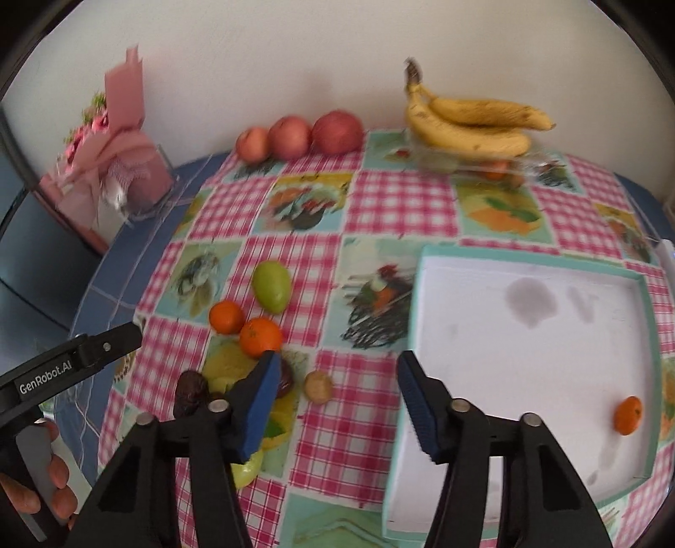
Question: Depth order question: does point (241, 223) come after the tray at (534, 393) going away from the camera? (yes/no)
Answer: yes

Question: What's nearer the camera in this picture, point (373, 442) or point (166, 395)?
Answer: point (373, 442)

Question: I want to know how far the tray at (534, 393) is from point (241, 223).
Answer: roughly 0.378 m

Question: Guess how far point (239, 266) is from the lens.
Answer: roughly 0.290 m

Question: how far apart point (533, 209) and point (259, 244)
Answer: roughly 0.338 m

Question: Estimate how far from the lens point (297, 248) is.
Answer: roughly 0.280 m

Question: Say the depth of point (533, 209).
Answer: roughly 0.235 m

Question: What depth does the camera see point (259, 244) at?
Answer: roughly 0.298 m

